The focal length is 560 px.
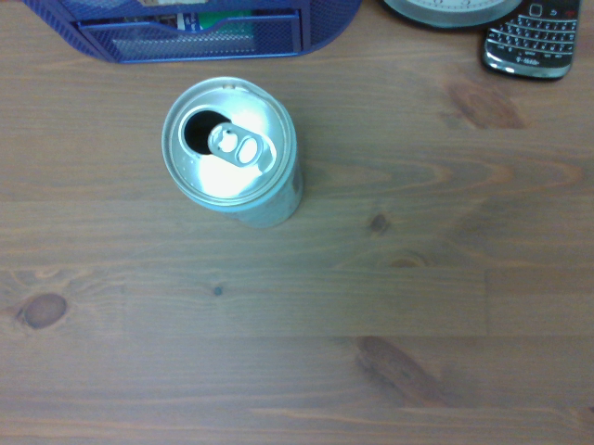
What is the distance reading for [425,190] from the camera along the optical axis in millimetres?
385

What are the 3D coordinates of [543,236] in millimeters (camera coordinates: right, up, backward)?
(165, -13, -383)

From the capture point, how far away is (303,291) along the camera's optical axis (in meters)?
0.382

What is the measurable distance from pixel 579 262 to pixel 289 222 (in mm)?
197

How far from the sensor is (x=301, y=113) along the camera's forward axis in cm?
38.9

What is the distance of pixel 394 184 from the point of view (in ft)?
1.267

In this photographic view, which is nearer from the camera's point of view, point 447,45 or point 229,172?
point 229,172

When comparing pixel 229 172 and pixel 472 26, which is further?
pixel 472 26

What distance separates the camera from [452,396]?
1.236 feet

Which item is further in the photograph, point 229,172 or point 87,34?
point 87,34

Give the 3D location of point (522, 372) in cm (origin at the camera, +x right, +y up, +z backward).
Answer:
(14.8, -10.3, -37.7)

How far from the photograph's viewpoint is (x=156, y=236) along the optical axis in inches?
15.16

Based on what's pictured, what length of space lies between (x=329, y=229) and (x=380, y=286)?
0.169 ft

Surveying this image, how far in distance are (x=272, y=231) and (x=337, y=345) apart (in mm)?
89

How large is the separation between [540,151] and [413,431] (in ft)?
0.679

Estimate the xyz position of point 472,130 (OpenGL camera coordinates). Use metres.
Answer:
(0.119, 0.060, -0.387)

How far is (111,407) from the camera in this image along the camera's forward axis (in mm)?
379

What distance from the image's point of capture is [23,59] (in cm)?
39.2

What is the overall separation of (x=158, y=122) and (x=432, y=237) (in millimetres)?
203

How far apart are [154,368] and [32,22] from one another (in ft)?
0.828

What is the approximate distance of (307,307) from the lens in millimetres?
382
